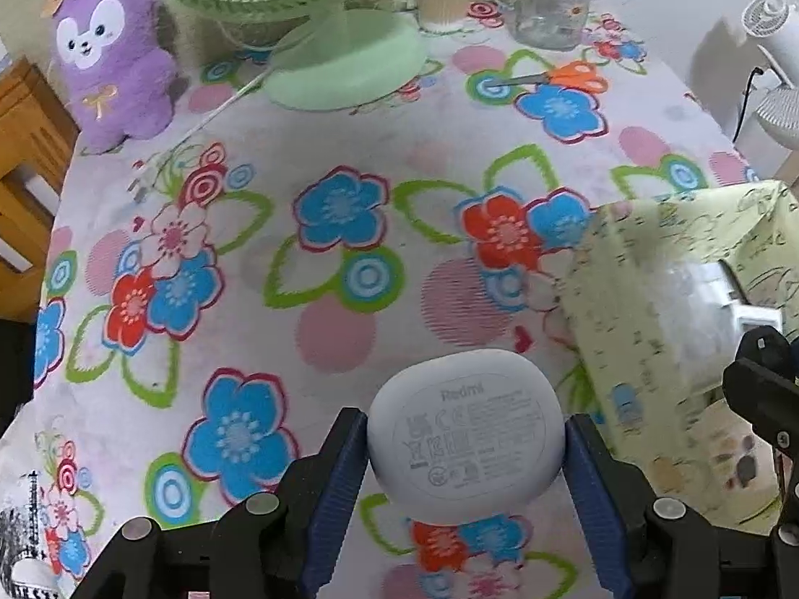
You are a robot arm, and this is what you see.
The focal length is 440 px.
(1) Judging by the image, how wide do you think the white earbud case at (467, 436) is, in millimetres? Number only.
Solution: 51
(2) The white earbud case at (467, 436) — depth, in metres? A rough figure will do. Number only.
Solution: 0.11
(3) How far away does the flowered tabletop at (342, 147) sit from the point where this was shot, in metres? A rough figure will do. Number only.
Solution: 0.35
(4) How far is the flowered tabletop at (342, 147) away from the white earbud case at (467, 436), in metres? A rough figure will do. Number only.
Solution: 0.31
